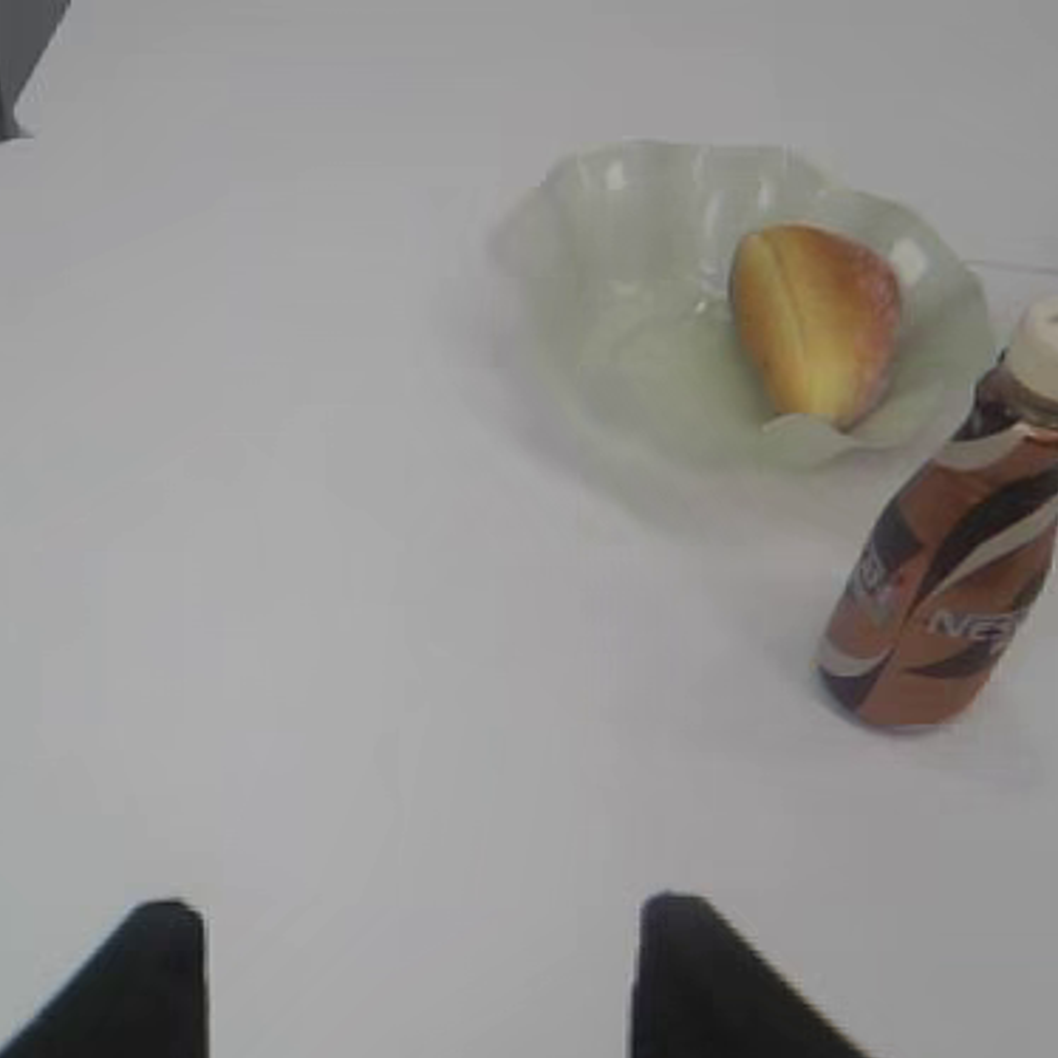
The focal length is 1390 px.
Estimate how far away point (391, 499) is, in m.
0.57
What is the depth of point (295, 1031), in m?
0.41
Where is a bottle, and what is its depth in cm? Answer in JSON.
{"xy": [960, 521], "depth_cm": 44.4}
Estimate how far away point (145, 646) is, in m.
0.51
